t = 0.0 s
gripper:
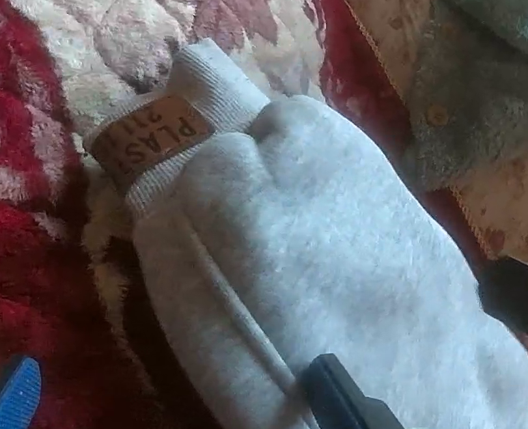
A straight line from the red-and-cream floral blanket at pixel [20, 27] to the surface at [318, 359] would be 185 millimetres long.
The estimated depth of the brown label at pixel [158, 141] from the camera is 153 millimetres.
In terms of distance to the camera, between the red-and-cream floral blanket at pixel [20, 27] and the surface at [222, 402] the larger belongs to the red-and-cream floral blanket at pixel [20, 27].
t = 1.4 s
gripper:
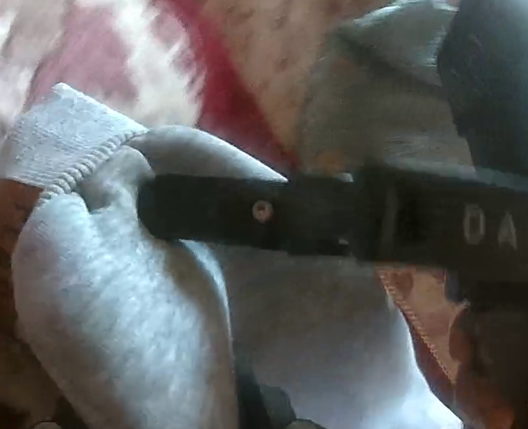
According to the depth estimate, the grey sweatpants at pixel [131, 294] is 94 millimetres from the camera.
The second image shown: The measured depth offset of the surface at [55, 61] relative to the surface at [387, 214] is 135 millimetres.
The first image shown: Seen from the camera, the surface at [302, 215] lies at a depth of 133 millimetres.
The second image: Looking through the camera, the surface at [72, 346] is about 81 millimetres away.
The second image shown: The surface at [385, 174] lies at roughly 76 millimetres from the camera.
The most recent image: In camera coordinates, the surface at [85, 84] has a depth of 234 millimetres.
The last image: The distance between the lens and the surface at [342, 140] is 449 millimetres.
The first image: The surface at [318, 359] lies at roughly 113 millimetres from the camera.
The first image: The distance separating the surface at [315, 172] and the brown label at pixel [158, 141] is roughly 62 millimetres.
